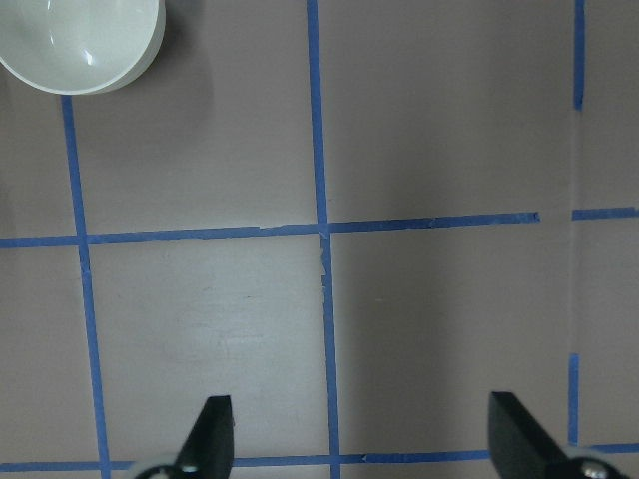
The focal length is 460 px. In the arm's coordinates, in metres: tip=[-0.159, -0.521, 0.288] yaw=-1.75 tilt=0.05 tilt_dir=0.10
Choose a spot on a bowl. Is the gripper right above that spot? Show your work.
Bowl: pixel (67, 47)
Going straight down, the gripper lands at: (341, 279)
Offset right in the image ~ -0.254 m
Offset up in the image ~ 0.226 m
Image right, in the arm's axes = (cos(yaw), sin(yaw)) = (cos(-1.75), sin(-1.75)) = (-0.178, -0.984)
Image up, in the arm's axes = (-sin(yaw), cos(yaw)) = (0.984, -0.178)
Move = offset right * image right + offset up * image up = -0.254 * (-0.178, -0.984) + 0.226 * (0.984, -0.178) = (0.268, 0.210) m
Target = tip + move = (-0.159, -0.521) + (0.268, 0.210) = (0.109, -0.311) m
Length of the move = sqrt(0.268**2 + 0.210**2) = 0.340 m
Lined up (within 0.02 m)? 0.340 >= 0.02, so no
